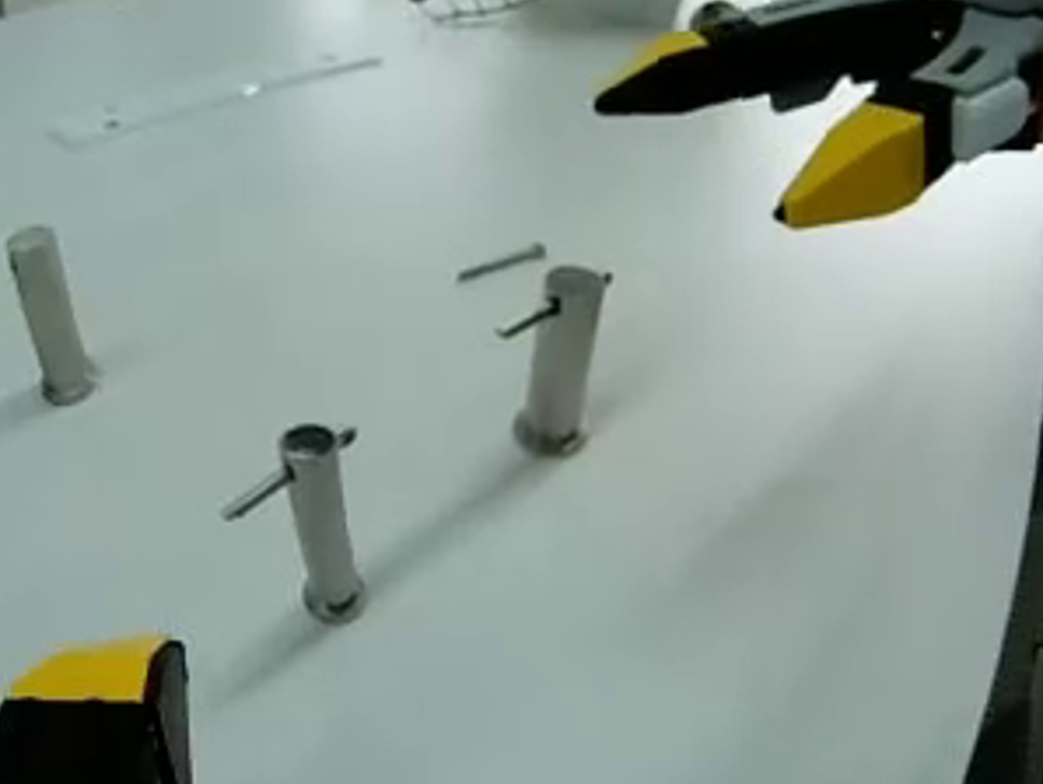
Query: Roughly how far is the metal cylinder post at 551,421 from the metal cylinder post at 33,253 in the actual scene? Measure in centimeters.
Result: 19.2 cm
